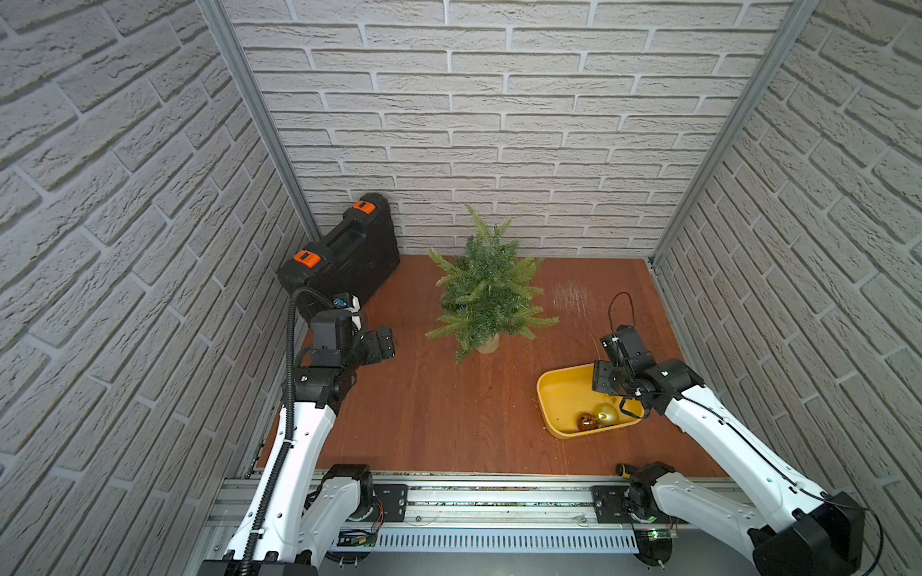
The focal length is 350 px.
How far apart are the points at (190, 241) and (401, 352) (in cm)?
54.3
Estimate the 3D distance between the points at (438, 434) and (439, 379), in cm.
14.2
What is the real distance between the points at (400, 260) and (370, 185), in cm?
27.6
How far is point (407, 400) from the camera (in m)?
0.909
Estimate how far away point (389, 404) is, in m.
0.903
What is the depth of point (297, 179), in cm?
102.8
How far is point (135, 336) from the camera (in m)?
0.562
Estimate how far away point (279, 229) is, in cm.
98.8
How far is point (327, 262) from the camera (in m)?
0.859
